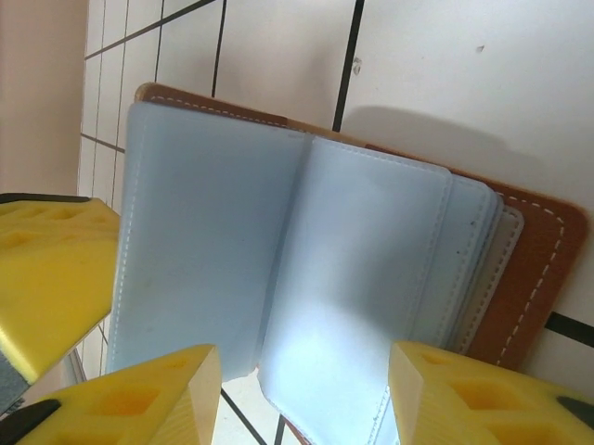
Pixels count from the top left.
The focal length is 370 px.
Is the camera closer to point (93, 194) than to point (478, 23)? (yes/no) no
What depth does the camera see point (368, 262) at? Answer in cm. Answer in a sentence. The range from the camera to point (368, 262) is 9.9 centimeters.
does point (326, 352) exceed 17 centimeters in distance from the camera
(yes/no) no
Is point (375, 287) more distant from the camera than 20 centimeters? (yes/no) no
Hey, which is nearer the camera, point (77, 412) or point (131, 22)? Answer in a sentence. The nearer to the camera, of point (77, 412) and point (131, 22), is point (77, 412).
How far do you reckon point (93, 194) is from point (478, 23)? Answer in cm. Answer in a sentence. Going straight from point (93, 194) to point (478, 23) covers 45.8 centimeters.
